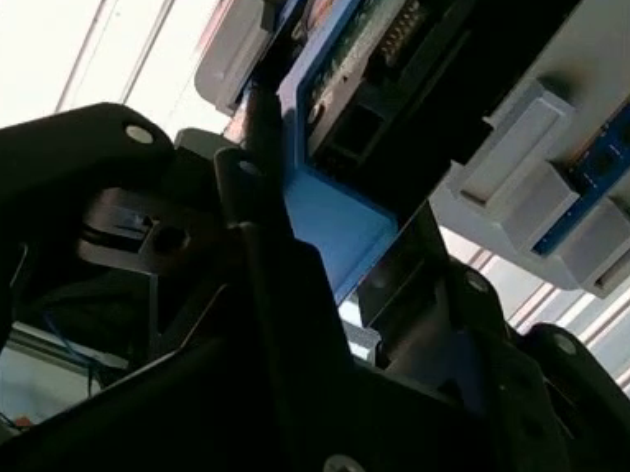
**Estimate the distance from the camera to the surface at (71,125). (Unit: inches) Reply in plain English.**
Roughly 3.9 inches.

**Give me the depth of the surface at (15,158). (Unit: inches) Reply in plain English.**
3.5 inches, roughly.

**From the camera, how far is the surface at (7,198)? (Unit: inches) Reply in plain English.**
The camera is 3.2 inches from the surface at (7,198).

**Estimate the true distance between the surface at (7,198) and the surface at (171,125). (Unit: inches) Reply in plain English.**
That's roughly 7.8 inches.

**Tell me the distance from the viewpoint to the surface at (171,125). (Unit: inches) Reply in plain English.**
Somewhere near 10.8 inches.

